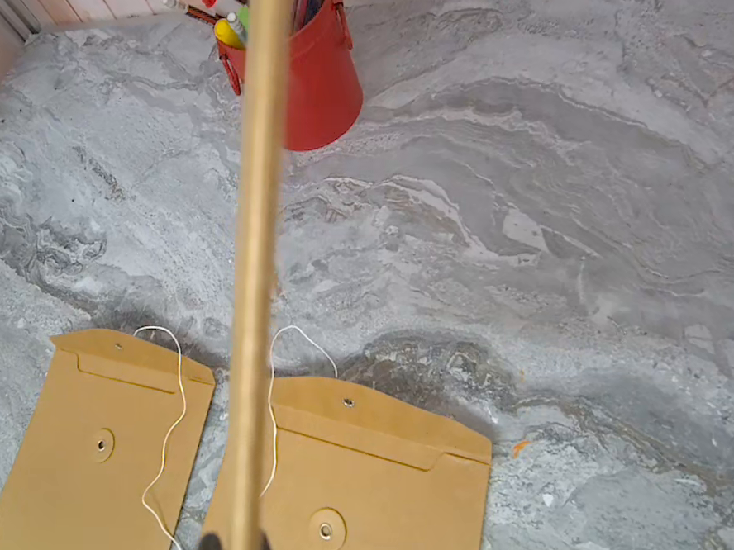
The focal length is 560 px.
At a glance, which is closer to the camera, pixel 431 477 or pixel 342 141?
pixel 431 477

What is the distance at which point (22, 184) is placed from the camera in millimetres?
583

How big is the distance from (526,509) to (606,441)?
5.7 cm

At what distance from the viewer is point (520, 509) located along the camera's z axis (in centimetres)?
35.1

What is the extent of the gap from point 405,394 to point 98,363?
0.258m

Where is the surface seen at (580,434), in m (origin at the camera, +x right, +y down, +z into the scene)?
(0.116, 0.085, 0.363)

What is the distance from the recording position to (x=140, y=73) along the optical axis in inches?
24.14

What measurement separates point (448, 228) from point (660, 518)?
0.201 metres

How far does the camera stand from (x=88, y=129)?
0.594m

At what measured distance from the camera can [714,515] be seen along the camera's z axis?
33.6 centimetres

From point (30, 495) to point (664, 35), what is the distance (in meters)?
0.593

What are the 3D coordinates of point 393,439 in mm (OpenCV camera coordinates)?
(11, 99, 377)

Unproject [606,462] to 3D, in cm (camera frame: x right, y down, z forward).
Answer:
(12.5, 9.6, 35.4)

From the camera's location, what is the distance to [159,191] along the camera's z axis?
1.721 feet

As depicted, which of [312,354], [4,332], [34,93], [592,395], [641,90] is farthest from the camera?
[34,93]

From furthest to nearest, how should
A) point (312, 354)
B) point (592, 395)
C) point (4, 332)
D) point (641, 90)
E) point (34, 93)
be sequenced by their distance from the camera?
point (34, 93), point (4, 332), point (641, 90), point (312, 354), point (592, 395)

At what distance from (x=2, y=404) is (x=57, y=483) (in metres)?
0.108

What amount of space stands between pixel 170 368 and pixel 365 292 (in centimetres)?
16.4

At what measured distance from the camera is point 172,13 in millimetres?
650

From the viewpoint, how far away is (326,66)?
1.404ft

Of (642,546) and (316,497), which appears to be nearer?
(642,546)

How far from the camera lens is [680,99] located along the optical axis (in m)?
0.441

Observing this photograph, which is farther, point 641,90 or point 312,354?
point 641,90
